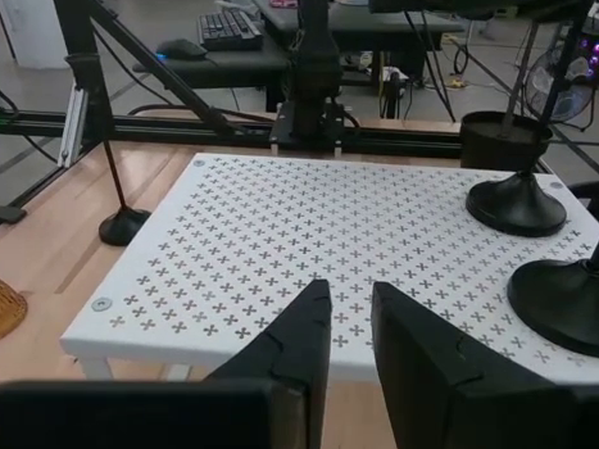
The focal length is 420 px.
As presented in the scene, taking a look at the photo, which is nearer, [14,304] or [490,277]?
[490,277]

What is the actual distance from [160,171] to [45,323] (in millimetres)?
304

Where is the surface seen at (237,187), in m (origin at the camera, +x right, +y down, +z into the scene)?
(-0.047, -0.028, 0.324)

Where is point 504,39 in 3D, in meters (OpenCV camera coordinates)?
(2.560, -2.311, 5.108)

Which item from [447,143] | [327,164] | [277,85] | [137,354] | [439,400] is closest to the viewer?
[439,400]

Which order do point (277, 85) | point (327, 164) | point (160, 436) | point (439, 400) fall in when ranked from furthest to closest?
point (277, 85) > point (327, 164) > point (439, 400) > point (160, 436)

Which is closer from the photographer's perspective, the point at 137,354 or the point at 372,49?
the point at 137,354

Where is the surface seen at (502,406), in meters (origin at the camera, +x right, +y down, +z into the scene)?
(0.023, 0.020, 0.046)

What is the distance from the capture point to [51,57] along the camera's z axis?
3.572m

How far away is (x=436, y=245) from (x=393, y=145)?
45.6 centimetres

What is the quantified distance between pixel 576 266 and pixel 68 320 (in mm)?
402

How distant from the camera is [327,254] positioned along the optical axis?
25.7 cm

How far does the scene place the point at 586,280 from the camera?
203 millimetres

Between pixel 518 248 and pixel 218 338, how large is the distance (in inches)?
7.73

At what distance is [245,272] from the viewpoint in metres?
0.242

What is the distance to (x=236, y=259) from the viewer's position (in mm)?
252

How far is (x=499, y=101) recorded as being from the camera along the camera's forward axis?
10.694 ft

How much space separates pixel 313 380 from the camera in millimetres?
67

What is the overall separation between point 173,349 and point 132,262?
2.89 inches

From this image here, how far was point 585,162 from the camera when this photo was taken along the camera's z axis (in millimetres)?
2473

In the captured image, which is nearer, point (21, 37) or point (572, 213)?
point (572, 213)

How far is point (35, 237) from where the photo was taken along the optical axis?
489 millimetres

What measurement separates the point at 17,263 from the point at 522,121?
0.654 metres
